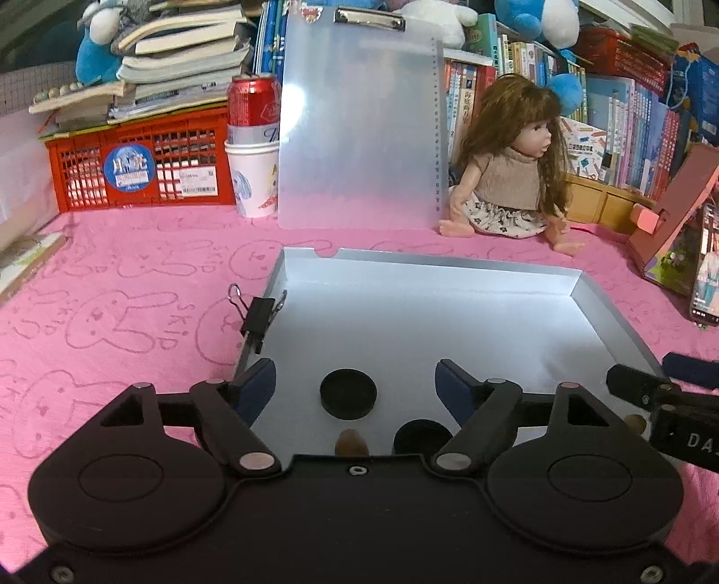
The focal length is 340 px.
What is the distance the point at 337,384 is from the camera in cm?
19.3

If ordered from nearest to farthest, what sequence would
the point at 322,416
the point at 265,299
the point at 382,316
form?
the point at 322,416, the point at 265,299, the point at 382,316

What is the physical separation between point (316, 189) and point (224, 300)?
0.196 m

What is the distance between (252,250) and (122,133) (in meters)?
0.313

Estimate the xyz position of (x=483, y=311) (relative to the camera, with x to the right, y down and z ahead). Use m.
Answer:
(0.108, 0.024, 0.273)

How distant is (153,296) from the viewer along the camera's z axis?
260 millimetres

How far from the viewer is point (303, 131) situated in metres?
0.382

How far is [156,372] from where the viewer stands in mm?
193

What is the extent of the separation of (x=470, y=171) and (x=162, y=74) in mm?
447

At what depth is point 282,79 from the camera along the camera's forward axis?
37.7 cm

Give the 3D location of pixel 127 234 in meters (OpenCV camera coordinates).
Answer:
(-0.297, -0.064, 0.357)

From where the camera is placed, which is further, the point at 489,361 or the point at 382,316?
the point at 382,316

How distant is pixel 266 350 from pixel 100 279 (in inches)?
8.54

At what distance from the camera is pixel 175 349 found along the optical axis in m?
0.213

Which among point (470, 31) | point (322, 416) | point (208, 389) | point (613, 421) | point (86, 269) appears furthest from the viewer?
point (470, 31)

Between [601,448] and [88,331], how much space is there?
32.1 centimetres

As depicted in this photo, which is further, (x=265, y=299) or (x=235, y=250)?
(x=235, y=250)

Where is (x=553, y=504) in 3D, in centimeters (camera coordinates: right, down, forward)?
(3.4, 3.9, 4.2)

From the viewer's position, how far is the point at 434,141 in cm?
42.1

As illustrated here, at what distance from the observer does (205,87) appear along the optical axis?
0.348 m

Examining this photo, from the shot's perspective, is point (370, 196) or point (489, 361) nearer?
point (489, 361)

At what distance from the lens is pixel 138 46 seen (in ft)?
0.991

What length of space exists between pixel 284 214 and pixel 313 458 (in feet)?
1.180
